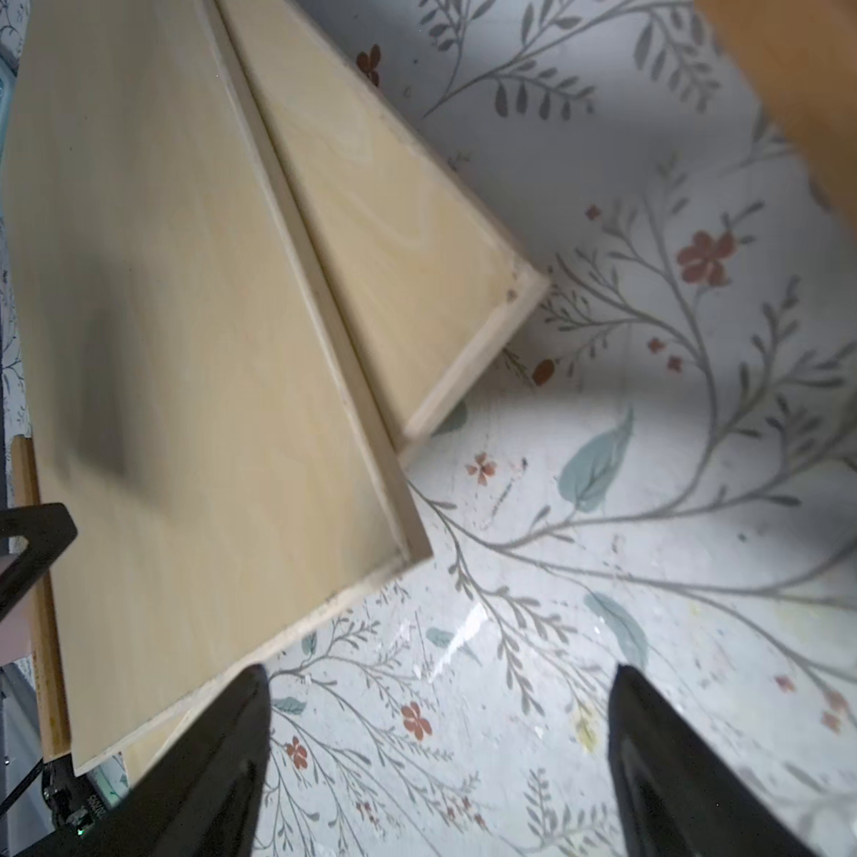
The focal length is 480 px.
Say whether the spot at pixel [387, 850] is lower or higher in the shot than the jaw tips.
lower
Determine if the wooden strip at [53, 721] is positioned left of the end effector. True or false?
true
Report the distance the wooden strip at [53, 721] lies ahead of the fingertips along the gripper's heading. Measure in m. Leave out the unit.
0.103
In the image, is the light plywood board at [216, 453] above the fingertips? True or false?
true
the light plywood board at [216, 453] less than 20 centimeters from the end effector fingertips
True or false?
true
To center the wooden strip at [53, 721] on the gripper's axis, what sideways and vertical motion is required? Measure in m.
0.216 left; 0.168 down
